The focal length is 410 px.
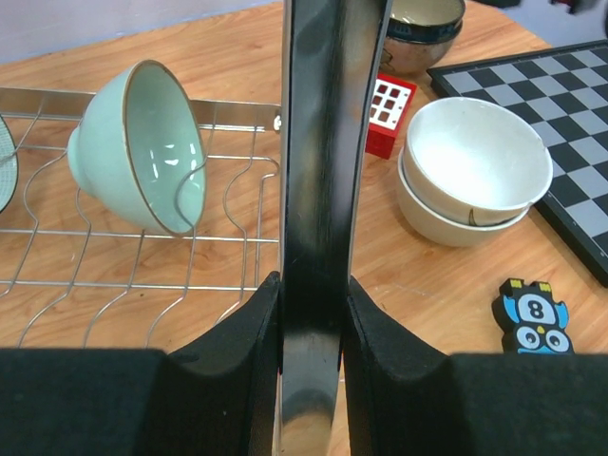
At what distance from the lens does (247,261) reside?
34.9cm

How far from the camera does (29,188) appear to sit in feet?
1.234

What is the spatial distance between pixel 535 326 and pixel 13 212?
0.444 m

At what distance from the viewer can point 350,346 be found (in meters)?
0.109

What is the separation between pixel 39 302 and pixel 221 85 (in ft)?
0.978

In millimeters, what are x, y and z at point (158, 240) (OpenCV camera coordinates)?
(-125, 11, 355)

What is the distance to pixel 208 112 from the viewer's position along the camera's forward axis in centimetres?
42.8

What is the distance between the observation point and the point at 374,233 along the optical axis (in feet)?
1.229

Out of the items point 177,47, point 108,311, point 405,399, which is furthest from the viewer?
point 177,47

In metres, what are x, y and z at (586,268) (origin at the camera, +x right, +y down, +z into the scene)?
(0.260, 0.037, 0.367)

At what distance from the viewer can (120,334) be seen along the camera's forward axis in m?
0.306

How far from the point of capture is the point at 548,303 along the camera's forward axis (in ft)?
1.060

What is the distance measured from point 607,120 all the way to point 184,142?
471mm

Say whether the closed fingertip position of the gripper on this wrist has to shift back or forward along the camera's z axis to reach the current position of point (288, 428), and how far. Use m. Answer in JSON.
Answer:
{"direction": "back", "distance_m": 0.022}

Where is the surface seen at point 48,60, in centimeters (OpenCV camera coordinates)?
(-29.8, -19.6, 48.4)

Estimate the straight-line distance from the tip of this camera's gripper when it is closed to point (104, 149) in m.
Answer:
0.169

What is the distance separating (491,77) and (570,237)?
23.2 cm

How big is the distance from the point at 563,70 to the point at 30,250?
0.630 metres

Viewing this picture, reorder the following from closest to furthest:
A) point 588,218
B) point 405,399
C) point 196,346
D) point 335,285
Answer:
point 405,399
point 196,346
point 335,285
point 588,218

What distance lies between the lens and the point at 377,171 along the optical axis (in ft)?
1.375

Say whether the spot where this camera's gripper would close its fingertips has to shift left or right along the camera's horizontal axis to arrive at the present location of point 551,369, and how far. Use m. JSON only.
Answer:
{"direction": "right", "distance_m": 0.017}

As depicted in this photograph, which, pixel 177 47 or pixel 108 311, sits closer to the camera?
pixel 108 311

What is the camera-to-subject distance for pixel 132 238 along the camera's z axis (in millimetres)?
354

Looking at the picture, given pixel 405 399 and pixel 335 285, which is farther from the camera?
pixel 335 285

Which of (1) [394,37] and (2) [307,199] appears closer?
(2) [307,199]

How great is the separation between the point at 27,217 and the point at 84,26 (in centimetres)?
27.0

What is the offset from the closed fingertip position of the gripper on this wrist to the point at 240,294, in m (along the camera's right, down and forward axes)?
(-0.054, 0.034, 0.181)
